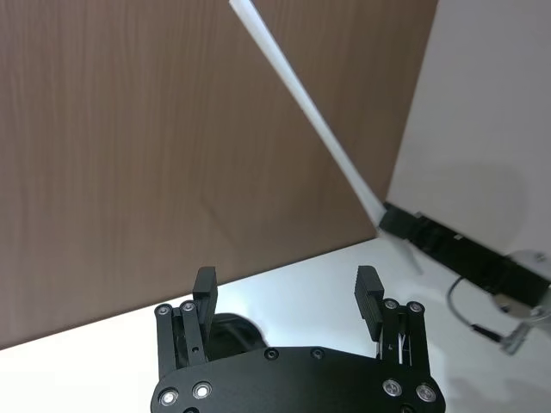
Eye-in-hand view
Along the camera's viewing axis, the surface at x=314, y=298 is 57.2 cm out.
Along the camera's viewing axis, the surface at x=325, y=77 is 56.4 cm out.
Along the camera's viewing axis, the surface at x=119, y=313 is 45.1 cm out.
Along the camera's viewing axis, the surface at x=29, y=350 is 37.5 cm out.
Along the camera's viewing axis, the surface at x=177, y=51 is 38.4 cm out.
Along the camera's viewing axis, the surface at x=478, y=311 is 68.2 cm out.
